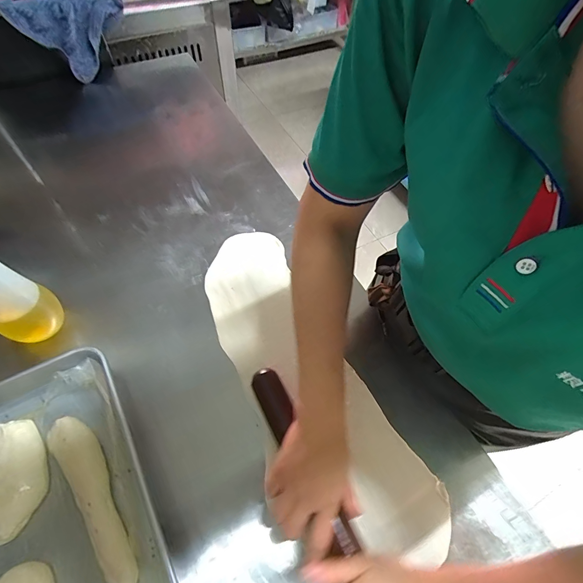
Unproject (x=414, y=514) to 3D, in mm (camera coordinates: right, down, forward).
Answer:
(146, 263, 393)

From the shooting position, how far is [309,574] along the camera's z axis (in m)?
0.314

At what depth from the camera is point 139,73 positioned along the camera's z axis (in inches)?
36.45

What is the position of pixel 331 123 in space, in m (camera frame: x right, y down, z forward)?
(0.033, -0.137, 0.276)

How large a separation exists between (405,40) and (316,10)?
2.716m

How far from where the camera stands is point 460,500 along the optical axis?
0.401 meters

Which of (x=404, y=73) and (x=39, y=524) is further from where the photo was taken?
(x=39, y=524)

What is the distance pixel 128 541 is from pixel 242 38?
2834 mm

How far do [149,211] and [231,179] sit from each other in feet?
0.565

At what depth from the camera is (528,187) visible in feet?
0.596

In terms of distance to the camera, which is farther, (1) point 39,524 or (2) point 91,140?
(2) point 91,140

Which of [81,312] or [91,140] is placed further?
[91,140]

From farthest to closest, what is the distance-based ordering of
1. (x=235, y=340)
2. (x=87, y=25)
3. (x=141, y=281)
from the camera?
(x=87, y=25) > (x=141, y=281) > (x=235, y=340)

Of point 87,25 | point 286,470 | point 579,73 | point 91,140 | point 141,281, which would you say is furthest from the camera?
point 91,140

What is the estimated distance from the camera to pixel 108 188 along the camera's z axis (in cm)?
107.3

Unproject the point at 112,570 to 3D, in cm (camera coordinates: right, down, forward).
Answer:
(-18.3, 28.6, 34.6)

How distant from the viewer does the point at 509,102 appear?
0.158 metres

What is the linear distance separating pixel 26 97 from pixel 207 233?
66.1 cm

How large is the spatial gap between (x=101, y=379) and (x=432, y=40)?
468 mm

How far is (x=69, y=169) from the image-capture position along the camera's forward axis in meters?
0.998

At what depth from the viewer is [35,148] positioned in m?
0.922

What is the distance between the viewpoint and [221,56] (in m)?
1.054

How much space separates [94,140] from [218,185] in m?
0.533
